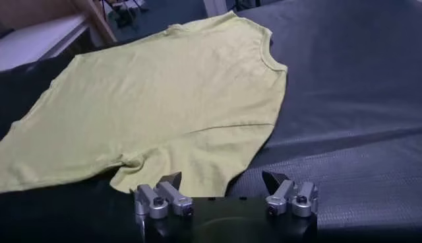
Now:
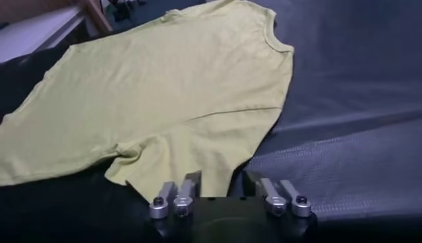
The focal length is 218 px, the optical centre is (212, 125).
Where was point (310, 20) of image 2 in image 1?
[304, 40]
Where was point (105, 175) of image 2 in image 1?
[110, 184]
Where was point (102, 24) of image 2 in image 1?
[106, 33]
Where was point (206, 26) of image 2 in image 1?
[206, 41]
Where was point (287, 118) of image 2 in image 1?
[279, 134]
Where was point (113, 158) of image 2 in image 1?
[117, 167]
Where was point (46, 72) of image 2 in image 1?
[52, 80]
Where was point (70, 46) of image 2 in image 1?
[76, 56]
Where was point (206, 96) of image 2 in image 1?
[205, 111]
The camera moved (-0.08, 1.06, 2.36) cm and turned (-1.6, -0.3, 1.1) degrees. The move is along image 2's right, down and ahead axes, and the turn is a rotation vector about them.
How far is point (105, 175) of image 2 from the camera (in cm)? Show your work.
Same point in image 1: (110, 184)
Lens distortion: small
With the camera's turn undone = (110, 184) rotated by (1.6, 0.3, -1.1) degrees = (113, 179)
Shift in x = 113 − 105 = 8 px, too small to triangulate
Depth ≈ 28.4 cm
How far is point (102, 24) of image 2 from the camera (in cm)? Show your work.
Same point in image 1: (106, 33)
Lens distortion: small
With the camera's turn undone = (106, 33) rotated by (1.6, 0.3, -1.1) degrees = (104, 28)
Shift in y = 28 − 24 = 4 px, too small to triangulate
Depth ≈ 121.2 cm
